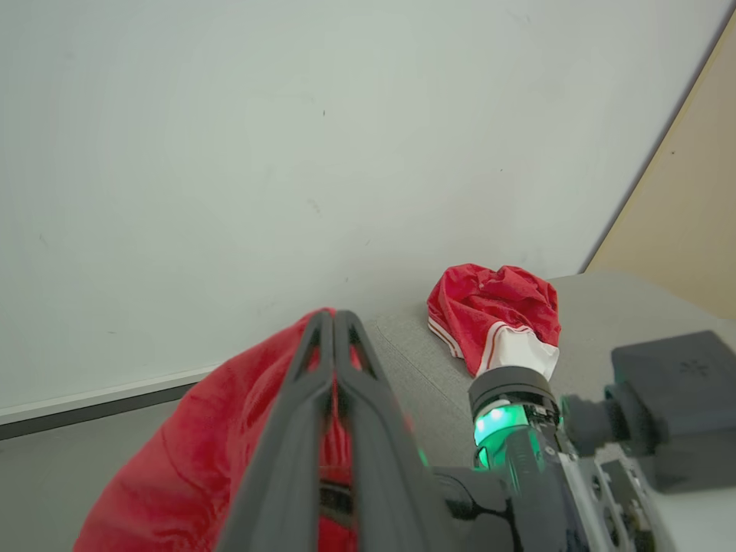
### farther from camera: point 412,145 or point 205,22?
point 412,145

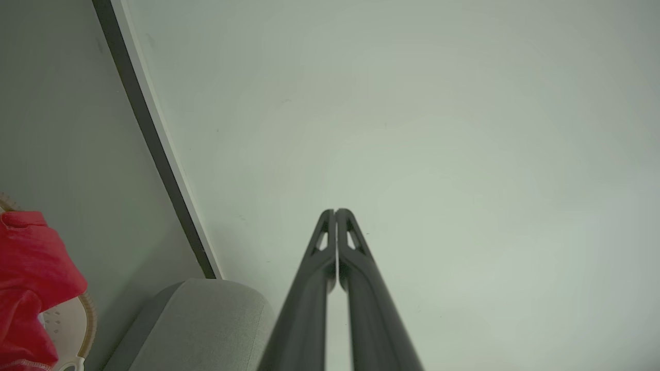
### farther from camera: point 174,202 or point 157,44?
point 174,202

